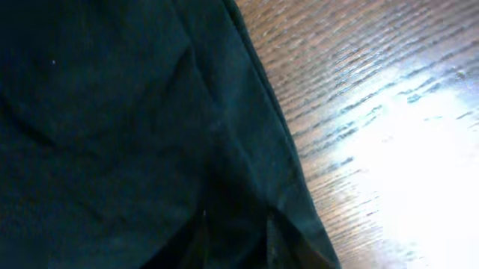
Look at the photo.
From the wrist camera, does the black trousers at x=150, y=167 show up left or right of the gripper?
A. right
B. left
B
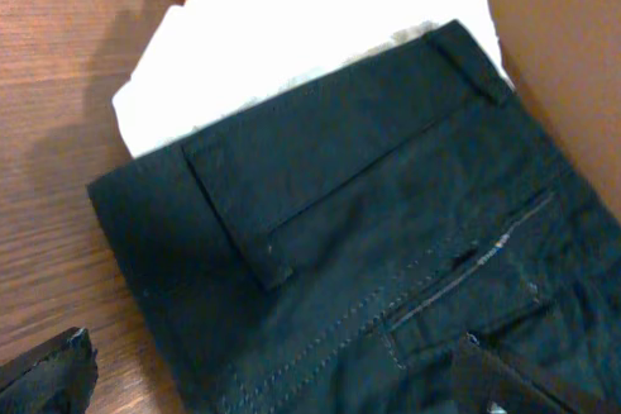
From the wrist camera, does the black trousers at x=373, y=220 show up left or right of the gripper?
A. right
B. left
A
